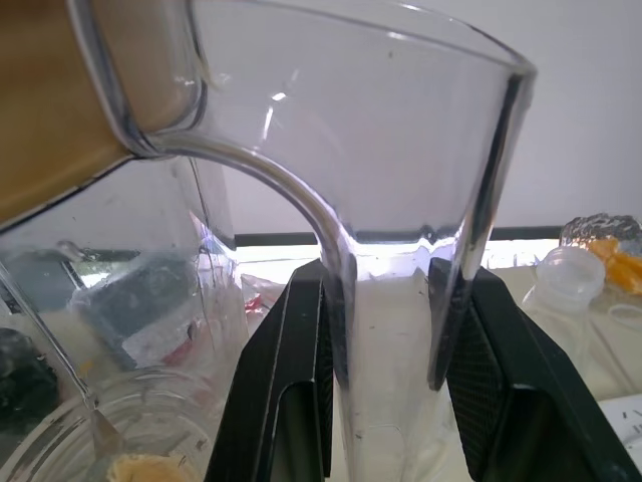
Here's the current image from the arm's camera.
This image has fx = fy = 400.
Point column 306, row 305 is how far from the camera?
71 millimetres
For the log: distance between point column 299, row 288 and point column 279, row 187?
19 millimetres
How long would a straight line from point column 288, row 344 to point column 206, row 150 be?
36 millimetres
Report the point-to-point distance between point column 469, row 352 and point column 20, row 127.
97 millimetres
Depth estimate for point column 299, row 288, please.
73 millimetres
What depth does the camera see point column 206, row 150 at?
69 millimetres
